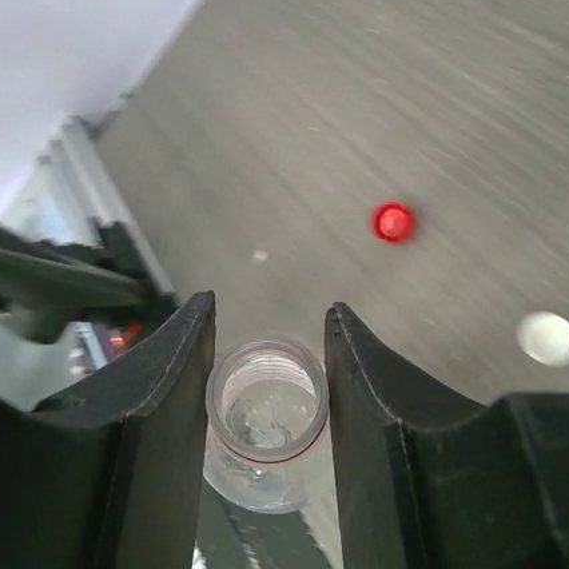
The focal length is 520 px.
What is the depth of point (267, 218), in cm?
48.8
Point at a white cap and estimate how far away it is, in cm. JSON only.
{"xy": [549, 338], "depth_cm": 32.3}
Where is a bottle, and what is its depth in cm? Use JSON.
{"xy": [246, 429], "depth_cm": 13.7}
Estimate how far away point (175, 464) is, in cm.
9.1
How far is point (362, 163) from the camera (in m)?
0.444
